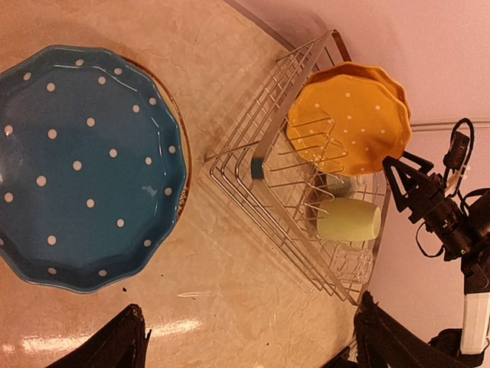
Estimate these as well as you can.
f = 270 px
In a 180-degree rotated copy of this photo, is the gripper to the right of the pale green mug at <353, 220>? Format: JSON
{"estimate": "yes"}

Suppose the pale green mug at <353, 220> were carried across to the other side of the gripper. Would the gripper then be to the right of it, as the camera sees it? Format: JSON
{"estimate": "yes"}

